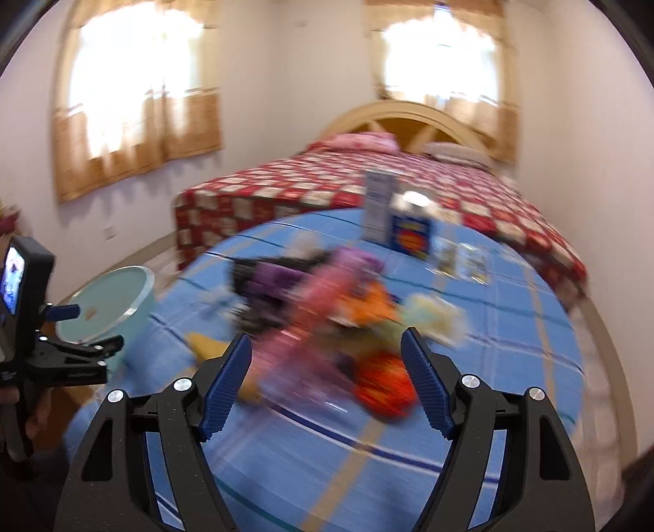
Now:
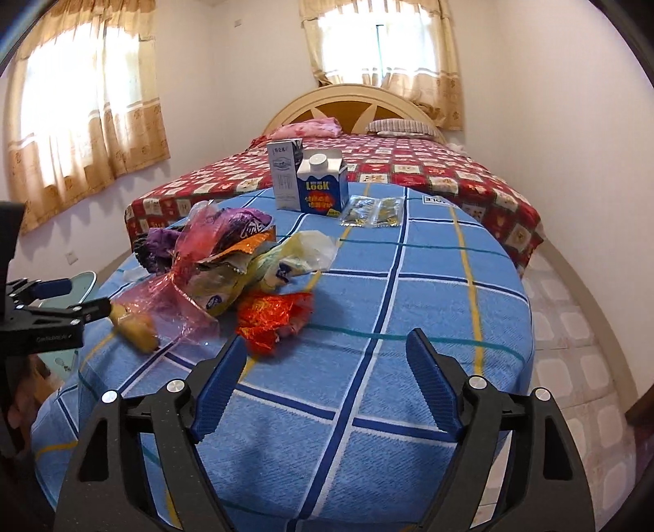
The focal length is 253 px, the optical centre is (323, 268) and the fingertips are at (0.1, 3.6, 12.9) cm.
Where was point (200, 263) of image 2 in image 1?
[336, 322]
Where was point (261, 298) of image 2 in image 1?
[386, 358]
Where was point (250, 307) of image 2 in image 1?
[374, 366]
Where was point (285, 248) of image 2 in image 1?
[432, 322]
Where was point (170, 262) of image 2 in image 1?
[281, 305]
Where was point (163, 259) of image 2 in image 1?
[272, 299]
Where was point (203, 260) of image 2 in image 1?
[339, 319]
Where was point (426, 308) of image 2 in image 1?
[514, 375]
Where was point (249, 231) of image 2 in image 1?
[367, 279]
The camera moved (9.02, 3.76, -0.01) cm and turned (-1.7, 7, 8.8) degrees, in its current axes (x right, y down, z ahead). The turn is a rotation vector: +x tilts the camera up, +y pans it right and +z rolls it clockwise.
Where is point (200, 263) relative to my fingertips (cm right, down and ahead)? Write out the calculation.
In image 1: (336, 322)
Lens distortion: too large to triangulate
Depth ~ 18.6 cm
Right of the camera ~ -9.9 cm
Down from the camera ~ -0.4 cm
Offset = (right, down, depth) - fingertips = (-9.9, -0.4, 18.6) - (0.1, 3.6, 12.9) = (-10.0, -4.0, 5.7) cm
Would the fingertips close on that exact spot? no
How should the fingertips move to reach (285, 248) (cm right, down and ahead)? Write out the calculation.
In image 1: (432, 322)
Lens distortion: small
Without the rotation = (432, 322) rotated by (1.7, -7, -8.8) degrees = (403, 298)
Shift in x = 403 - 285 = 118 px
Pixels from centre = 403 - 323 = 80 px
Depth = (focal length * move right - pixels from centre * move ahead) / shift = (253 * 9.02 - 80 * (-0.01)) / 118 = (2282.06 - (-0.8)) / 118 = 2282.86 / 118 = 19.3 cm
Right of the camera = (x - centre x) * depth / focal length = (285 - 323) * 19.3 / 253 = -2.9 cm
Down from the camera = (y - centre y) * depth / focal length = (248 - 268) * 19.3 / 253 = -1.5 cm
Offset = (right, down, depth) - fingertips = (-2.9, -1.5, 19.3) - (0.1, 3.6, 12.9) = (-3.0, -5.1, 6.4) cm
Would the fingertips close on that exact spot? no
